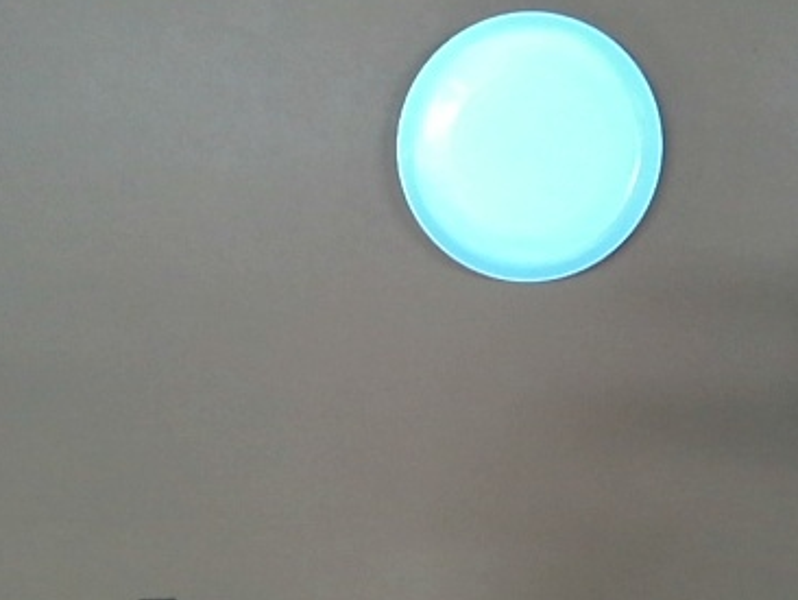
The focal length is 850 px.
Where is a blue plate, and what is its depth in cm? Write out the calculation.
Position in the image: (530, 136)
Edges: (529, 14), (529, 280)
Size in pixels = 280 − 14 = 266 px
Real size ≈ 18.4 cm
Distance = focal length × real size ÷ size in pixels = 850 × 18.4 ÷ 266 = 58.8 cm
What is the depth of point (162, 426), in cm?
65.9
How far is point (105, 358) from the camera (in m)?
0.651
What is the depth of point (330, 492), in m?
0.662
